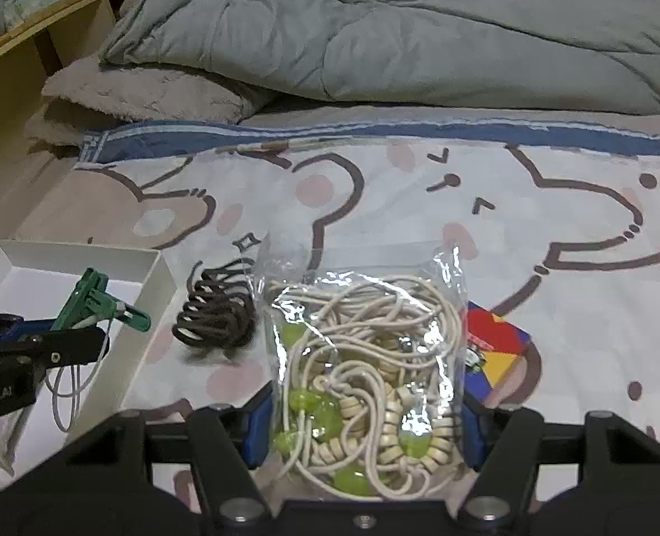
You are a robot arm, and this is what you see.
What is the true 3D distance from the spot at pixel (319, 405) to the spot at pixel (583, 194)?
Roughly 396 millimeters

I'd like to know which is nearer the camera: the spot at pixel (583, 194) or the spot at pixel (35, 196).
The spot at pixel (583, 194)

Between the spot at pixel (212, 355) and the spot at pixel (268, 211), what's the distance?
Roughly 183 millimeters

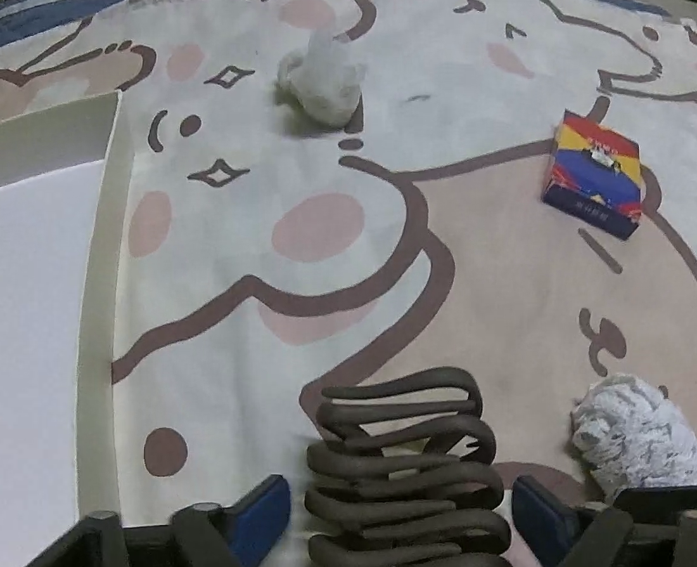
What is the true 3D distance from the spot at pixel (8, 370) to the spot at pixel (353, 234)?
Roughly 191 millimeters

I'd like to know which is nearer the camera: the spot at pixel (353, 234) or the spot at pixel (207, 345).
The spot at pixel (207, 345)

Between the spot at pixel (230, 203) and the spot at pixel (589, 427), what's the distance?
Roughly 210 millimeters

